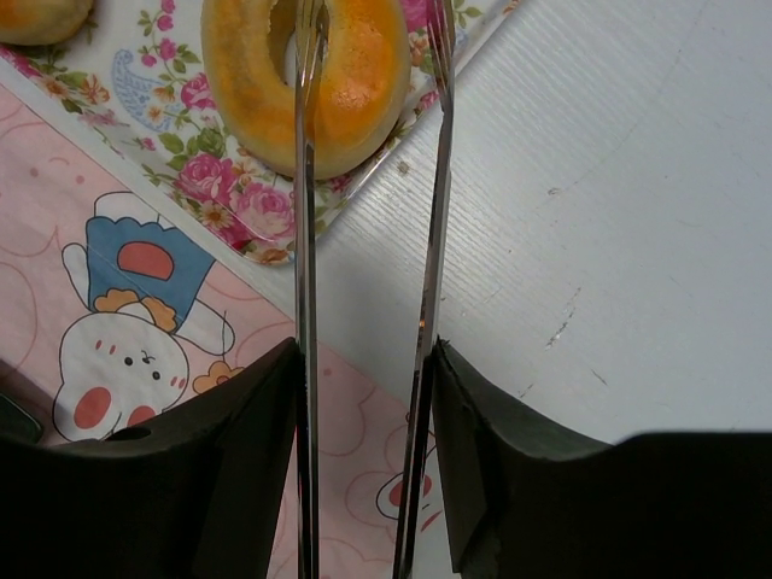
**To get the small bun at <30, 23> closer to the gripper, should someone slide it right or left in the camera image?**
Right

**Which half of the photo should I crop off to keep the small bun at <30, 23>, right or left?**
Right

